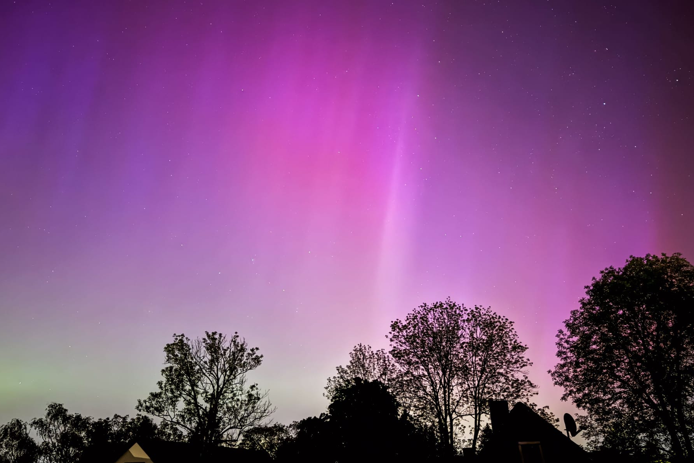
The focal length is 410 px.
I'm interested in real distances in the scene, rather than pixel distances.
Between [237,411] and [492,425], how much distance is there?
2206 centimetres

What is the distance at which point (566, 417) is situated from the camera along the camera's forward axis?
2357 centimetres

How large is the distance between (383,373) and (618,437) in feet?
59.3

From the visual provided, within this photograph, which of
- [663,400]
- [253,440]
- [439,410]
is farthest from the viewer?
[253,440]

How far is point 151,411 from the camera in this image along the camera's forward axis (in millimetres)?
36217

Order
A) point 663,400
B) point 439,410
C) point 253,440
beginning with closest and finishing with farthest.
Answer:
point 663,400, point 439,410, point 253,440

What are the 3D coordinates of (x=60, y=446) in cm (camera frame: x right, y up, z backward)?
(-4553, -3415, -6553)

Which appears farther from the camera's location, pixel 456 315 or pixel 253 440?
pixel 253 440

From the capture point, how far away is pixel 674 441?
24455 mm

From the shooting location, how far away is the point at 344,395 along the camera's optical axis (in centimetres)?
2884

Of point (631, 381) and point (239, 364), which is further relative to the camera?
point (239, 364)

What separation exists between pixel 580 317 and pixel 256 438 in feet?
118

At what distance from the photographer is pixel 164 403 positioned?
3648cm

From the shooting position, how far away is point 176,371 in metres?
36.5

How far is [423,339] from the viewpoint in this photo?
34.9 m

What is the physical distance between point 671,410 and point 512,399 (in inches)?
405

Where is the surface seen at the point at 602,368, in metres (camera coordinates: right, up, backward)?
(17.09, -9.14, -26.83)

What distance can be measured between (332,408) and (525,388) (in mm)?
15732

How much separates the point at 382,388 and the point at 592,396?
14.3 m

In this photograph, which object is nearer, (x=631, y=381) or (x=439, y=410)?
(x=631, y=381)

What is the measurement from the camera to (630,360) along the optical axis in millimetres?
26155

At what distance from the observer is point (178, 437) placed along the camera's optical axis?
39.8 m

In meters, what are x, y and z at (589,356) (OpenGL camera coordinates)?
(16.60, -8.52, -27.44)
